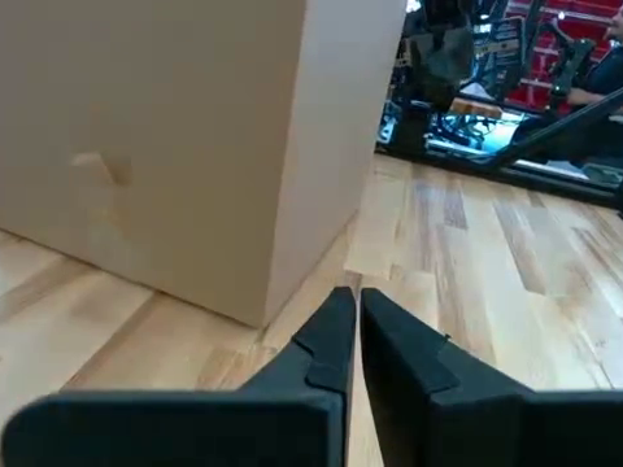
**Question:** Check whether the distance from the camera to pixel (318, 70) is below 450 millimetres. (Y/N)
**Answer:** Y

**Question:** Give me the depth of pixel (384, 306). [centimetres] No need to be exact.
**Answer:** 9 centimetres.

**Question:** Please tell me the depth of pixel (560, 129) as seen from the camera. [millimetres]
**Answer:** Around 635 millimetres.

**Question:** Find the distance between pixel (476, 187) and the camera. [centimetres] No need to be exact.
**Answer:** Estimated at 59 centimetres.

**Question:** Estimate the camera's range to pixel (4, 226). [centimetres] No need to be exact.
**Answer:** It's 34 centimetres away.

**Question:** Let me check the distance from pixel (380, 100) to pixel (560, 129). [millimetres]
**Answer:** roughly 388 millimetres

